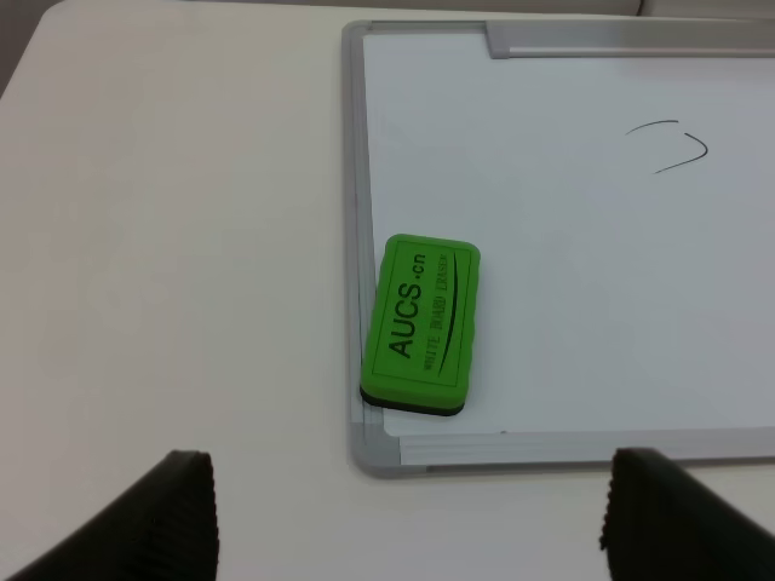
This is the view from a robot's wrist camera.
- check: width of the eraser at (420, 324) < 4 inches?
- Yes.
